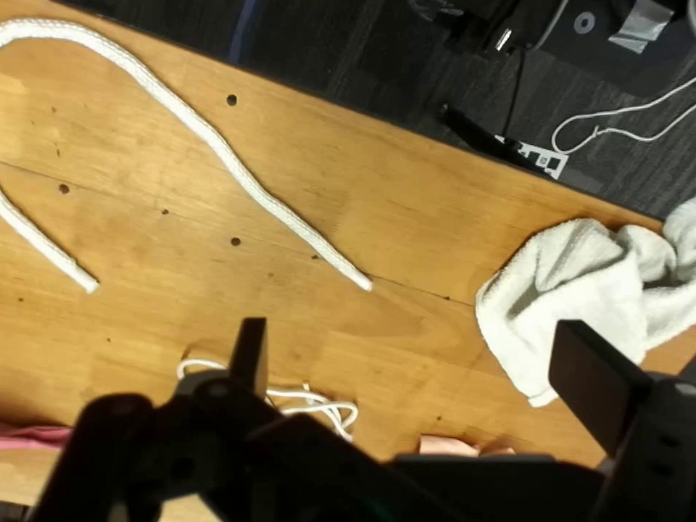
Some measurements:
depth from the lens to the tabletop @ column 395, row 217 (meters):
0.504
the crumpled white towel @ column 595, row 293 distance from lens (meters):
0.494
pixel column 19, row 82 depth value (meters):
0.418
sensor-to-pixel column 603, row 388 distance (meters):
0.137
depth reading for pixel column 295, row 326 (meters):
0.554
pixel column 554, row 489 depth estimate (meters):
0.091
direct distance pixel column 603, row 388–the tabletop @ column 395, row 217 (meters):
0.375
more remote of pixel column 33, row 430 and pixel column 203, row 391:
pixel column 33, row 430
